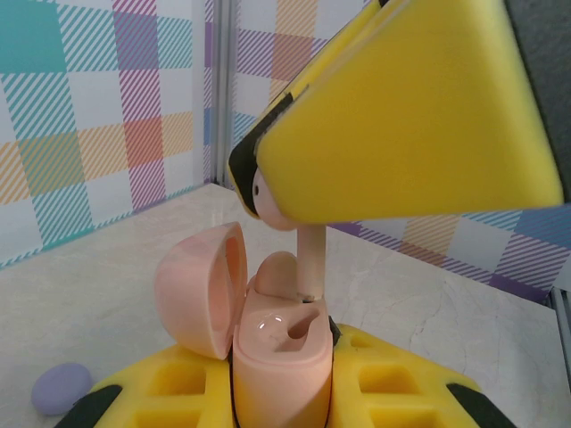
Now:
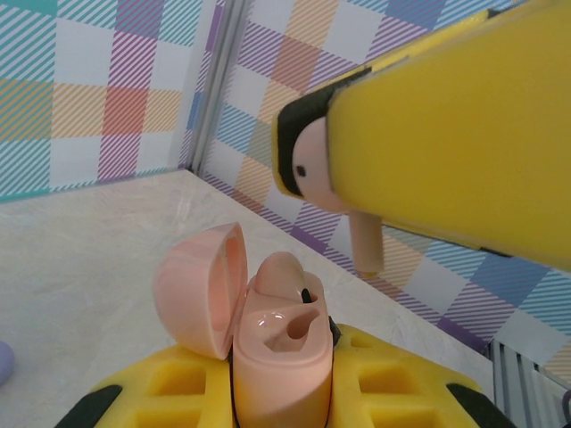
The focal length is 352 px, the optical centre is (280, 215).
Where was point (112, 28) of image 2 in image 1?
[116, 68]
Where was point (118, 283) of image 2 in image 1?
hidden
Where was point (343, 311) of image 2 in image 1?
[386, 286]
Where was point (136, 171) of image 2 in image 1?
[167, 194]
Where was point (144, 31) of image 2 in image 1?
[145, 64]
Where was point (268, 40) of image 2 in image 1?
[261, 42]
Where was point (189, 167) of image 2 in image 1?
[214, 180]
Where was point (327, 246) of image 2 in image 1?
[361, 227]
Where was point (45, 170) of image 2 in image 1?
[86, 211]
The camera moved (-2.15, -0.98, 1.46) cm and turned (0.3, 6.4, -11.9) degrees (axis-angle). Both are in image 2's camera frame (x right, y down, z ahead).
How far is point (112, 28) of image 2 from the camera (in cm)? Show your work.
Match in image 1: (116, 68)
Lens distortion: small
Without the rotation = (116, 68) rotated by (-0.3, -6.4, 11.9) degrees = (103, 26)
Disparity in x = 103 - 112 = -9 px, too small to triangulate
Depth ~ 54.2 cm
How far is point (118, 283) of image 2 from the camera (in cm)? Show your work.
Match in image 1: hidden, so can't triangulate
Depth ~ 44.3 cm
